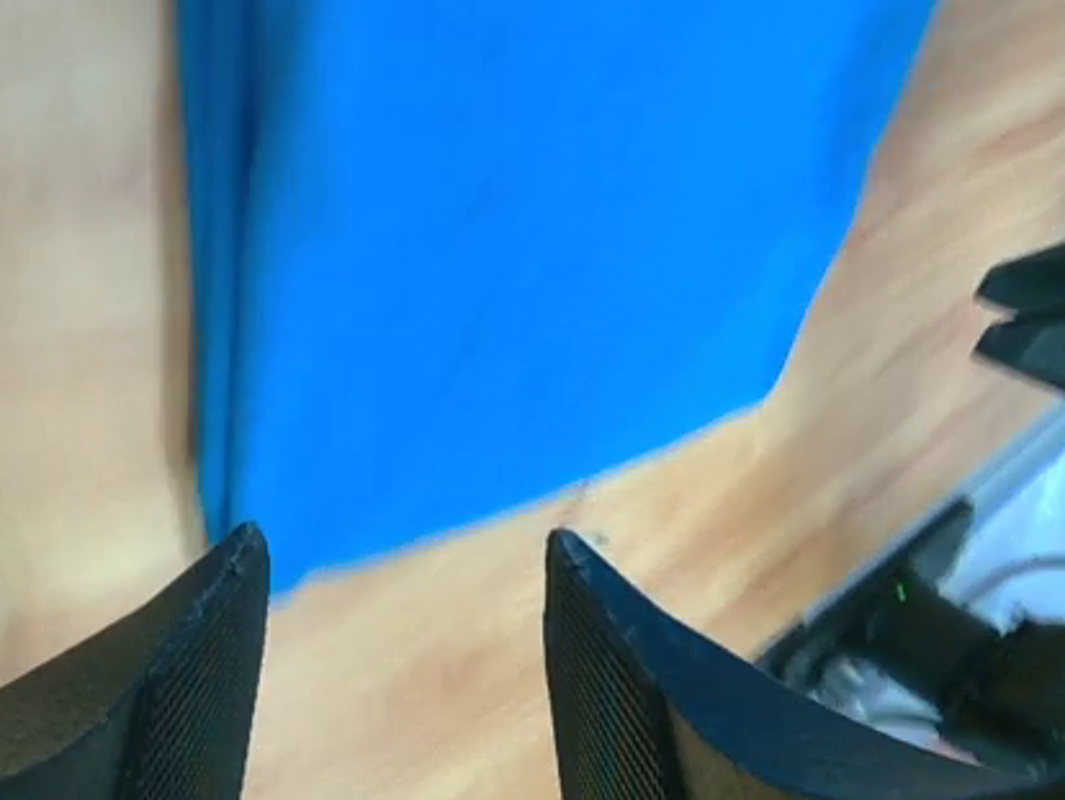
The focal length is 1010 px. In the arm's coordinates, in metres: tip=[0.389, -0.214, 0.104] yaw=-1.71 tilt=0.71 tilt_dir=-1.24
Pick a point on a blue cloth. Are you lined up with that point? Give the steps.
Blue cloth: pixel (544, 65)
Going straight down, the gripper lands at: (130, 322)
Error right in the picture: about 0.101 m
Error up in the picture: about 0.041 m
Picture right, in the arm's axes = (cos(yaw), sin(yaw)) = (cos(-1.71), sin(-1.71)) = (-0.139, -0.990)
Picture up, in the arm's axes = (-sin(yaw), cos(yaw)) = (0.990, -0.139)
Move = error right * picture right + error up * picture up = 0.101 * (-0.139, -0.990) + 0.041 * (0.990, -0.139) = (0.027, -0.106) m
Target = tip + move = (0.389, -0.214) + (0.027, -0.106) = (0.416, -0.320) m
Distance to move = sqrt(0.027^2 + (-0.106)^2) = 0.109 m
Lined up (within 0.02 m)? 0.109 >= 0.02, so no
